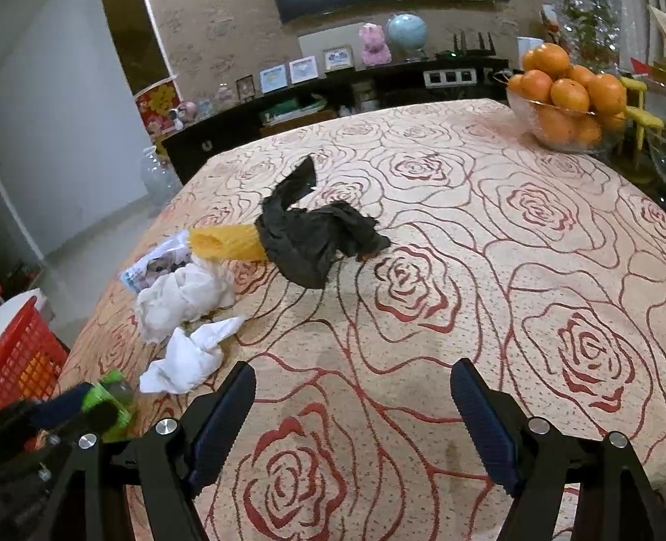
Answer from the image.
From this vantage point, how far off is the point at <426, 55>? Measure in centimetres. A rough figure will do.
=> 119 centimeters.
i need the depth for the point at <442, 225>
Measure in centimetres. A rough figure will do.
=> 23 centimeters.
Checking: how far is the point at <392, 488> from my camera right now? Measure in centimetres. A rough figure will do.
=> 10 centimeters.
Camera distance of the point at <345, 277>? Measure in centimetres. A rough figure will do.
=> 22 centimeters.
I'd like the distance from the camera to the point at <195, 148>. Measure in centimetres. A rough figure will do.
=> 133 centimeters.
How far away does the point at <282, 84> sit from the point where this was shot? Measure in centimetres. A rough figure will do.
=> 120 centimeters.
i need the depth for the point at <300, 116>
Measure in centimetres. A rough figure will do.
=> 128 centimeters.
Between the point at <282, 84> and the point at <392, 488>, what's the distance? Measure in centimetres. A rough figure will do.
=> 147 centimeters.
